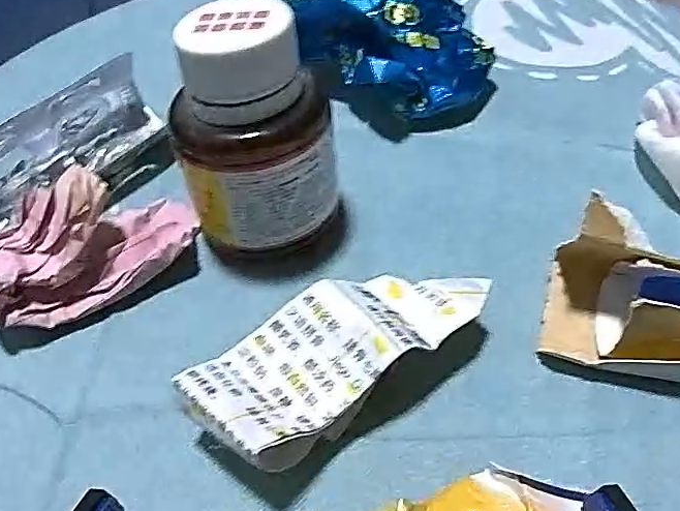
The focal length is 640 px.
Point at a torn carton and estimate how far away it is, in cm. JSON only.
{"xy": [674, 319], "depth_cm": 14.7}
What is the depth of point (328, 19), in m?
0.206
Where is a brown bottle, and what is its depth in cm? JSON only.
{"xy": [255, 138], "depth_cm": 15.1}
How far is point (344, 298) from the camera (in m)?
0.153
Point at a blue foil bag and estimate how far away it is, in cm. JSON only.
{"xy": [384, 19], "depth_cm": 19.9}
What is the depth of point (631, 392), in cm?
16.1
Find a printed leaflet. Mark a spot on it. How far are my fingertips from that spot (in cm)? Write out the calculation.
Where the fingertips would meet: pixel (350, 504), depth ~ 13.1 cm
Printed leaflet: pixel (328, 365), depth ~ 14.9 cm
Forward = object depth - fingertip depth = 14.9 - 13.1 = 1.8 cm
Right of the fingertips ~ -0.5 cm
Down from the fingertips ~ -2.8 cm
Distance = sqrt(forward**2 + right**2 + down**2) = sqrt(1.8**2 + (-0.5)**2 + (-2.8)**2) = 3.4 cm
